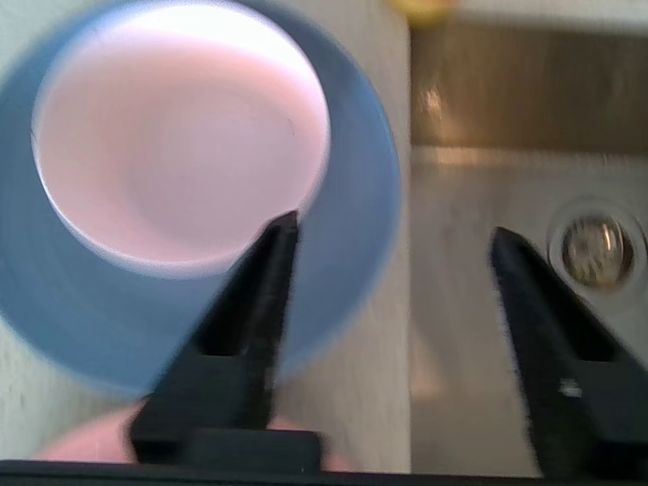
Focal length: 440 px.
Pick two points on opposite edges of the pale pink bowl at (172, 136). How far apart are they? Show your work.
True size ≈ 12.2 cm
Edge pixels: (61, 219), (297, 46)
Size in pixels = √((297 − 61)² + (219 − 46)²) = 293 px
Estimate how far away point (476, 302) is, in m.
0.467
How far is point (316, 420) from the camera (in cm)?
21.7
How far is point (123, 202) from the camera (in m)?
0.194
